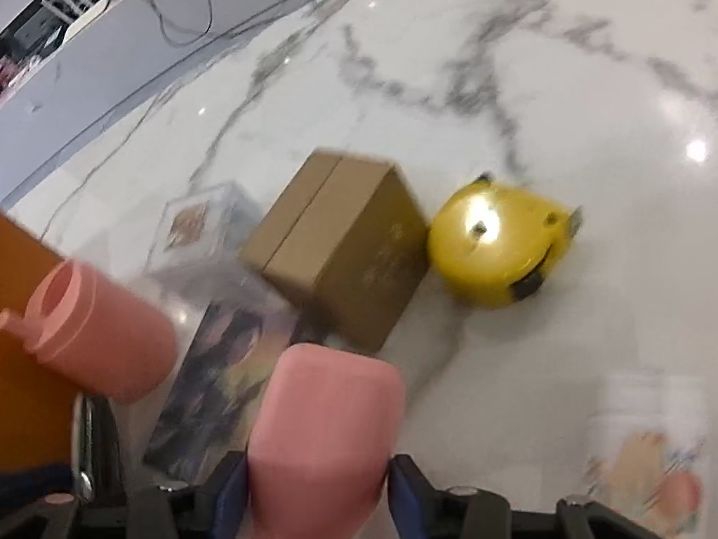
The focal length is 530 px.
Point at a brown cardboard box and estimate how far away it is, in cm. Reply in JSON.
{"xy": [342, 240], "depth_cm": 18.1}
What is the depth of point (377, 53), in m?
0.323
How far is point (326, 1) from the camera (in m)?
0.398
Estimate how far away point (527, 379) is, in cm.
18.7
